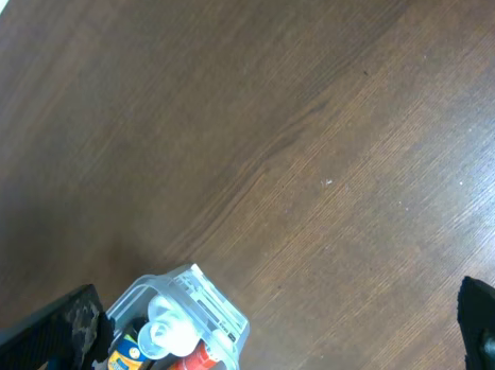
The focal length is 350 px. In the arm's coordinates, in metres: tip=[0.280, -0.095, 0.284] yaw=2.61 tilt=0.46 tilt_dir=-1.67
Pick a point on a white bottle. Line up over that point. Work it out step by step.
White bottle: at (168, 336)
Spot straight below the gripper: (321, 205)
Gap right in the image: about -0.150 m
Gap up in the image: about -0.131 m
Image right, in the arm's axes = (cos(yaw), sin(yaw)) = (cos(2.61), sin(2.61)) = (-0.862, 0.507)
Image up, in the arm's axes = (-sin(yaw), cos(yaw)) = (-0.507, -0.862)
Move = gap right * image right + gap up * image up = -0.150 * (-0.862, 0.507) + (-0.131) * (-0.507, -0.862) = (0.196, 0.037) m
Target = tip + move = (0.280, -0.095) + (0.196, 0.037) = (0.476, -0.058) m
Length of the move = sqrt(0.196^2 + 0.037^2) = 0.199 m
Lined up before moving (within 0.02 m)? 0.199 >= 0.02, so no
